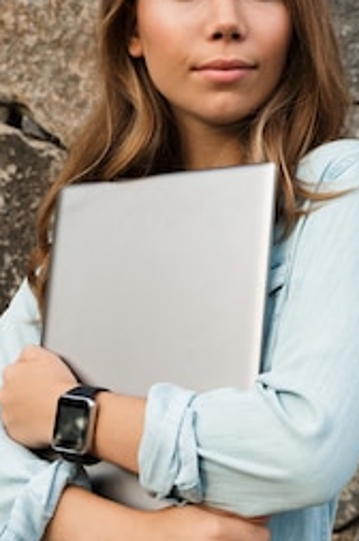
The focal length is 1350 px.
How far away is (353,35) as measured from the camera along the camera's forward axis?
219cm

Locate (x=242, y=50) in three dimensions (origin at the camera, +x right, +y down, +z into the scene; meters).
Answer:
(0.06, -0.22, 1.32)

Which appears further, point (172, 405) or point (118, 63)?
point (118, 63)

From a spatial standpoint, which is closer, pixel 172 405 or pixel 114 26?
pixel 172 405

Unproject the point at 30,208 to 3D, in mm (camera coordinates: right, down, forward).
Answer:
(-243, -101, 2206)

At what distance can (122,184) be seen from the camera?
1281 millimetres

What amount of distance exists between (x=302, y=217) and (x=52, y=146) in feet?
3.52

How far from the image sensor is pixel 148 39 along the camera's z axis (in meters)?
1.38

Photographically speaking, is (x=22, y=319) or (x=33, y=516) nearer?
(x=33, y=516)

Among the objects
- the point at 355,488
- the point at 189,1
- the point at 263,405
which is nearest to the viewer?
the point at 263,405

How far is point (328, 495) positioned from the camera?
112 cm

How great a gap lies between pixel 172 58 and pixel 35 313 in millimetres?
316

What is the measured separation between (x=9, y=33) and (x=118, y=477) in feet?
3.94

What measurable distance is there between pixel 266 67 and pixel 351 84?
86cm

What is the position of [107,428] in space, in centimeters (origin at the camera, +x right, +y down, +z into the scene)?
(-6, 14, 118)

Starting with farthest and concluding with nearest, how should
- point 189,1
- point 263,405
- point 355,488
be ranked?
1. point 355,488
2. point 189,1
3. point 263,405

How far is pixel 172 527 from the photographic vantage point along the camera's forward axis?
3.75 ft

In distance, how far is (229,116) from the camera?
135cm

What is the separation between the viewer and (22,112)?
2.27 meters

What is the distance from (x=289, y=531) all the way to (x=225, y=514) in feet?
0.35

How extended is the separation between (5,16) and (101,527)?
1.27m

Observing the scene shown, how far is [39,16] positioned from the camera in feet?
7.37

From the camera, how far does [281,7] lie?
53.7 inches
